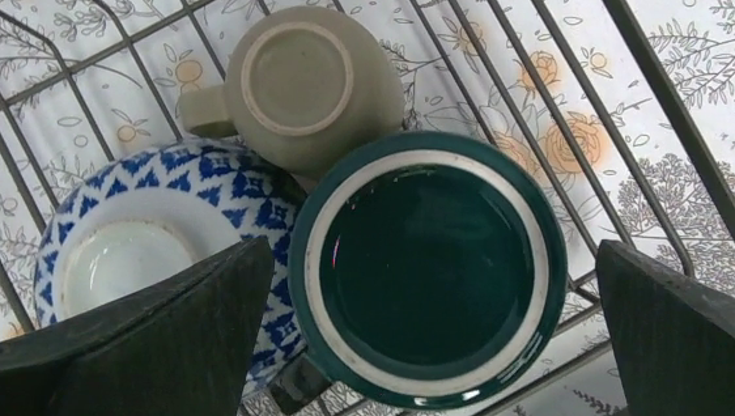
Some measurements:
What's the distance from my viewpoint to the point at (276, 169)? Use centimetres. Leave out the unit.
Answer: 23.2
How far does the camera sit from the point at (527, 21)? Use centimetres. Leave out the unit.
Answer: 26.3
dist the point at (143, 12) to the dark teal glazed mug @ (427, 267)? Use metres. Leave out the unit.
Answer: 0.210
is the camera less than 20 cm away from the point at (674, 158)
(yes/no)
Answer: no
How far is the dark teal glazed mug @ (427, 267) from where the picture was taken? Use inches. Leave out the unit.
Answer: 6.3
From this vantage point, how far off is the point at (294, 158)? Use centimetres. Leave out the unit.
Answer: 20.8
